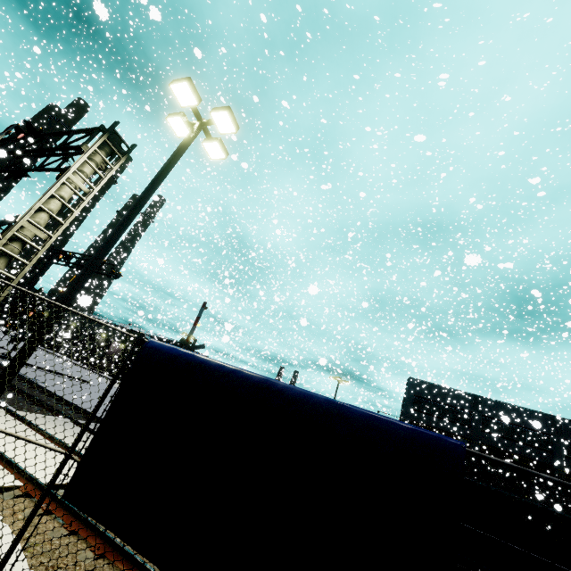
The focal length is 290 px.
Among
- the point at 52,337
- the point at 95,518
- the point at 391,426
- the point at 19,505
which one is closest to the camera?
the point at 391,426

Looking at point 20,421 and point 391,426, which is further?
point 20,421

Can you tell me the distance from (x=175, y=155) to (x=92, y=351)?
5377 centimetres

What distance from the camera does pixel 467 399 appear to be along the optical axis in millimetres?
37906

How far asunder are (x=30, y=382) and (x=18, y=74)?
14962mm

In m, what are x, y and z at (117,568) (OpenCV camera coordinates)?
(-2.53, 4.27, 4.30)

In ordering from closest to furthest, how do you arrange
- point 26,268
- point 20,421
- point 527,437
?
point 26,268
point 20,421
point 527,437

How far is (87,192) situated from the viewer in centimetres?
878

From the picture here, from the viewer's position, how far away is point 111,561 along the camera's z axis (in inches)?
174

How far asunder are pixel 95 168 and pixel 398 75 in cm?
876

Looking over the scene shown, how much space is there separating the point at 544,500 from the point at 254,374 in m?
45.7

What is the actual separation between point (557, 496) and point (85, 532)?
1682 inches

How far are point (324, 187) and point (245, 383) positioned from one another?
4.97 meters

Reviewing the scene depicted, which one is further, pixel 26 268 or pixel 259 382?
pixel 26 268

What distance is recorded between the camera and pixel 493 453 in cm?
3178

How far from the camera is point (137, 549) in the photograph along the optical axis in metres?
2.76

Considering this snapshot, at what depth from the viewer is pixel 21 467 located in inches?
226

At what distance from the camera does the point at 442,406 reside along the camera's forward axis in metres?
38.4

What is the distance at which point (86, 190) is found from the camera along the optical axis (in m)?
8.78

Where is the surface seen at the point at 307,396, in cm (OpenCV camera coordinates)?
(24, 120, 309)

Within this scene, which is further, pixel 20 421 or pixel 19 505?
pixel 20 421

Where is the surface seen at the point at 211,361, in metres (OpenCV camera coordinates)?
(-0.95, 0.98, 3.65)

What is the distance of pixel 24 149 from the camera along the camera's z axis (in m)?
10.1
